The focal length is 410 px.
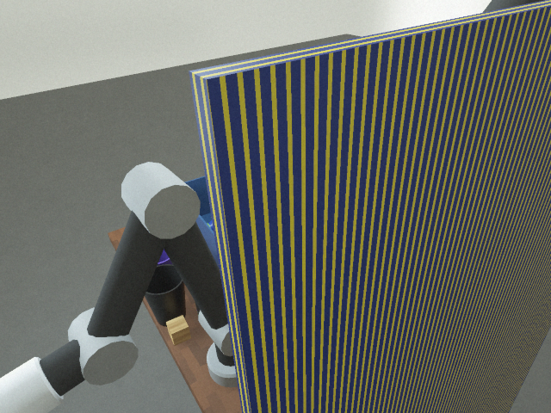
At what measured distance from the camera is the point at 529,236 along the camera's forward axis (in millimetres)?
539

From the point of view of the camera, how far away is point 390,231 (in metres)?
0.340

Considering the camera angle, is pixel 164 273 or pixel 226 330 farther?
pixel 164 273

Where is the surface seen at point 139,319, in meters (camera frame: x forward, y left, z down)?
(1.686, 0.564, 0.471)

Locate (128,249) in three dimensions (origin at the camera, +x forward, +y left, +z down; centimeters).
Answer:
(48.7, 17.6, 5.1)

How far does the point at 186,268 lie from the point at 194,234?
2.04 inches

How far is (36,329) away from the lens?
166.7 centimetres

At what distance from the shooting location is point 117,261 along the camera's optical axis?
1.627 ft

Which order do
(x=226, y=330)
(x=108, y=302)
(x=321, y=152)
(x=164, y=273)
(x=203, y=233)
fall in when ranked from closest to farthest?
(x=321, y=152), (x=108, y=302), (x=226, y=330), (x=164, y=273), (x=203, y=233)

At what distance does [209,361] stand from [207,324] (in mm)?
90

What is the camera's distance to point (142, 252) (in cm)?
48.8

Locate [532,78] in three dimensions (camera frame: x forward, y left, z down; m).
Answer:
(0.360, -0.228, -0.113)

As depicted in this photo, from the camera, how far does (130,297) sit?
50.7 centimetres

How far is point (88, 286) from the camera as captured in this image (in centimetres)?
186.3

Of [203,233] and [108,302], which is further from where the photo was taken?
[203,233]

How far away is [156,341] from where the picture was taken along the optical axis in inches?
62.61

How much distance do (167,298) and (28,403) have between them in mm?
305

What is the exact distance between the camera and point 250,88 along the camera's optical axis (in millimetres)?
205

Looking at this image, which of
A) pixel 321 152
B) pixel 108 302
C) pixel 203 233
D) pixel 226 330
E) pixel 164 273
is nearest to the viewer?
pixel 321 152

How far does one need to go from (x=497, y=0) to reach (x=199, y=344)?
744 mm

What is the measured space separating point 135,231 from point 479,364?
23.46 inches

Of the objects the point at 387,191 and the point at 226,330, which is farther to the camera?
the point at 226,330

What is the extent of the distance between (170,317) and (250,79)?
687 millimetres
